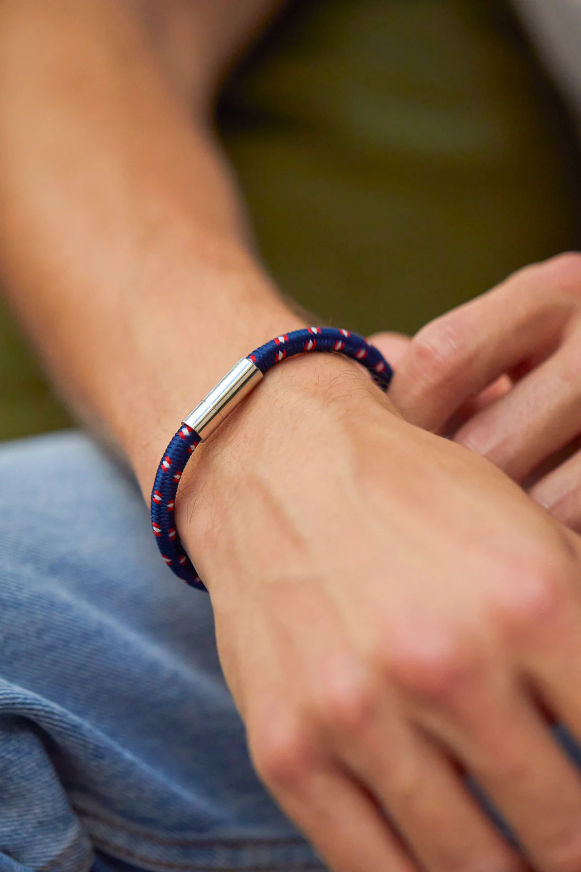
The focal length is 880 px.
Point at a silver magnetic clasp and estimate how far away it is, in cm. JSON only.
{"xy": [223, 398], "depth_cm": 19.6}
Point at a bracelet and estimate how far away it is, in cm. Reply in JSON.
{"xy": [219, 413], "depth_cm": 19.6}
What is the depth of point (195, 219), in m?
0.267
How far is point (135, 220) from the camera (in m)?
0.263
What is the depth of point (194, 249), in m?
0.255
